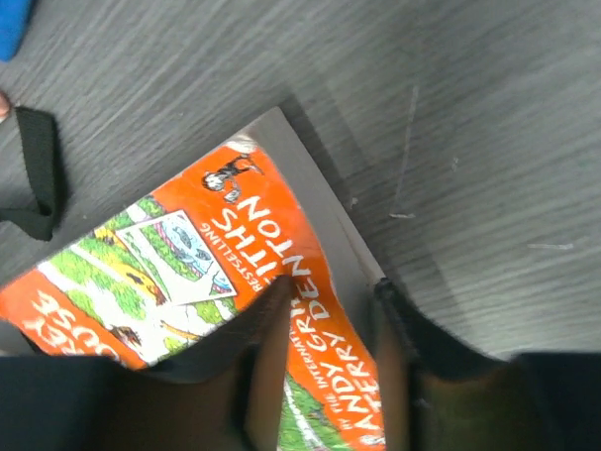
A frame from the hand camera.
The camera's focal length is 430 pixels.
In this image, the depth of the black strap located at (x=42, y=158) is roughly 209 mm.
The spot at pixel (x=391, y=400) appears at a camera distance of 88 mm.
Between the black strap located at (x=42, y=158) and the spot at pixel (x=531, y=184), the distance is 208 mm.
Between the spot at pixel (x=249, y=11) and the spot at pixel (x=402, y=216), the distance is 82 mm.
The camera is separated from the spot at pixel (x=387, y=26) by 120 mm.
